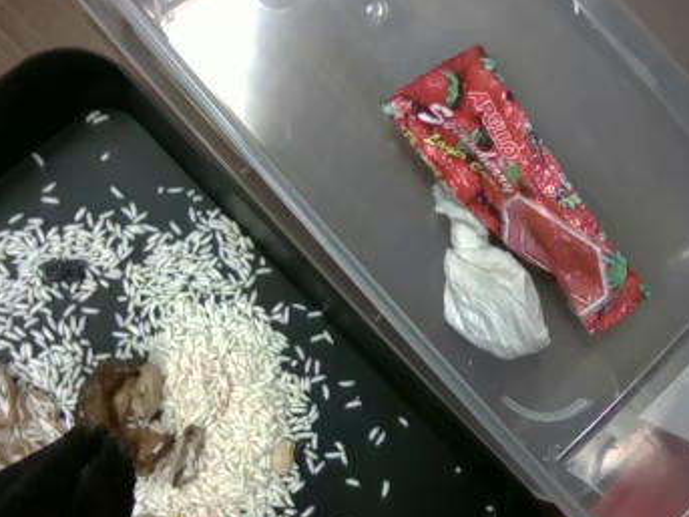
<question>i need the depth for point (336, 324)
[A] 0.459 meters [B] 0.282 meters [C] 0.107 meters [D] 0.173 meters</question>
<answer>B</answer>
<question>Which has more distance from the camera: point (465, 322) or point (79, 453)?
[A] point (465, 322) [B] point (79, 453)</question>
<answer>A</answer>
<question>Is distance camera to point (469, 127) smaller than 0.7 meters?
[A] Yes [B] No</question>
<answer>A</answer>
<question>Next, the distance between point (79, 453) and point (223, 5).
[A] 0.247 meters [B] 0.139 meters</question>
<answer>A</answer>
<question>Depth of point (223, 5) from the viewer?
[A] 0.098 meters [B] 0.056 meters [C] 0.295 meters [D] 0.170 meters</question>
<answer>C</answer>
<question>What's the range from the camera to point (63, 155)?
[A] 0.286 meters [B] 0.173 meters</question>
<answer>A</answer>
